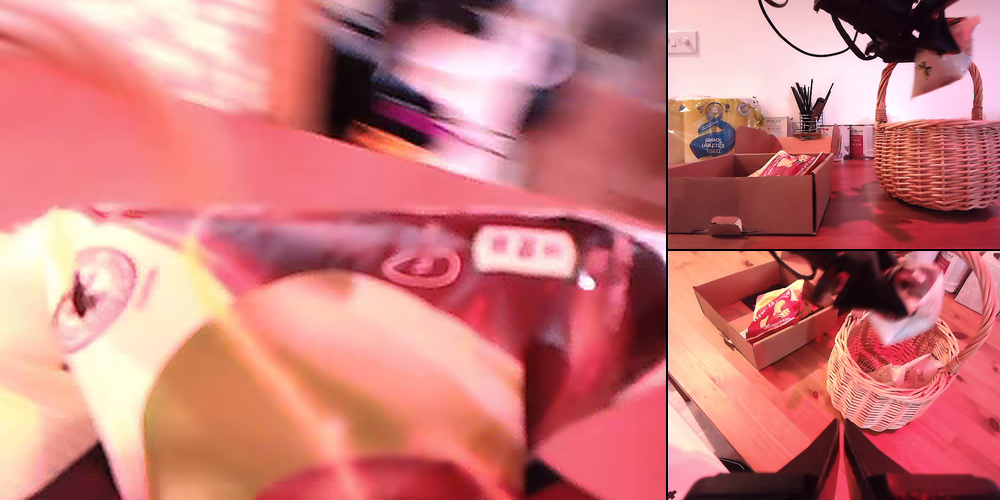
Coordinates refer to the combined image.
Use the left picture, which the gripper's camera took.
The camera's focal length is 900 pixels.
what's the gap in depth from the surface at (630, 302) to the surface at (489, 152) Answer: 1077mm
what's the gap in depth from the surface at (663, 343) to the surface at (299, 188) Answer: 411mm
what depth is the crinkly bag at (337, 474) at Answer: 79mm
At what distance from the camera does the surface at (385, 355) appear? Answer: 85mm
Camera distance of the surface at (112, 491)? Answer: 95mm
